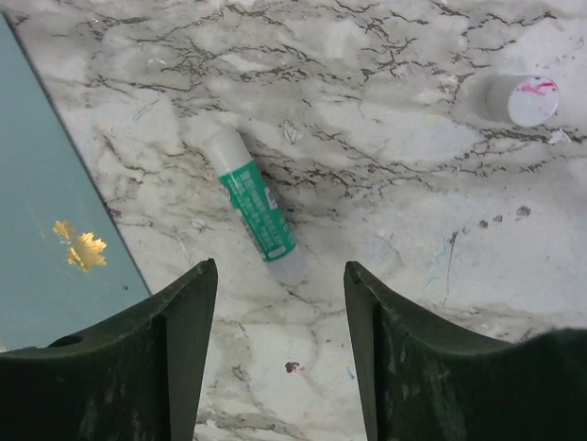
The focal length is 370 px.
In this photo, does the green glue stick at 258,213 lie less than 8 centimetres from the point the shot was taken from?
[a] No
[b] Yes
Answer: a
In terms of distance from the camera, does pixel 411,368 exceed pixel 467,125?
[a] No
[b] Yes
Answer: a
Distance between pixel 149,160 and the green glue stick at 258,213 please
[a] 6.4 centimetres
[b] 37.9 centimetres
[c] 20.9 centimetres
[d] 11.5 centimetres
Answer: a
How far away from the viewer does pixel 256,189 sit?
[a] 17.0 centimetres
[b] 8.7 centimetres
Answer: a
